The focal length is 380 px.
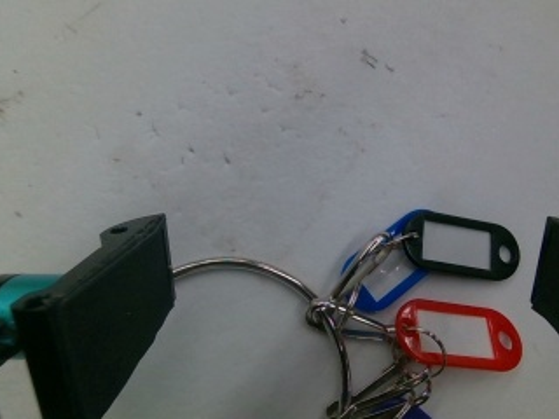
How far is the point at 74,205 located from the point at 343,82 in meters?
0.112

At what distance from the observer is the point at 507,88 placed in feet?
0.504

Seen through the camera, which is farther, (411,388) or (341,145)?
(341,145)

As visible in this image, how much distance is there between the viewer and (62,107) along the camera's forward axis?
0.151m

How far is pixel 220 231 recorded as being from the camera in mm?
140

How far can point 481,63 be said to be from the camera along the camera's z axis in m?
0.156

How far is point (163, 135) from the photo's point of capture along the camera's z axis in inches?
5.84

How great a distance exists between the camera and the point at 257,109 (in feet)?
0.495

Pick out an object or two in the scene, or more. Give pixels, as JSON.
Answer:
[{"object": "large metal ring", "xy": [241, 266]}]

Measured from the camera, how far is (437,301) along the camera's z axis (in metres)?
0.130

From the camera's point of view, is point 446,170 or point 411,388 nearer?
point 411,388

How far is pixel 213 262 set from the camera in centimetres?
13.6

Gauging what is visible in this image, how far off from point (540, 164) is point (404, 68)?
69 millimetres

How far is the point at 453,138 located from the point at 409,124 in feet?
0.062

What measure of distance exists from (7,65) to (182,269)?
0.105 m

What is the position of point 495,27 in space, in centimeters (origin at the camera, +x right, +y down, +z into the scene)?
(9.7, -8.2, 16.0)

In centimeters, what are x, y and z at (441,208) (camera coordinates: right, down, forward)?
(6.3, 0.0, 14.2)
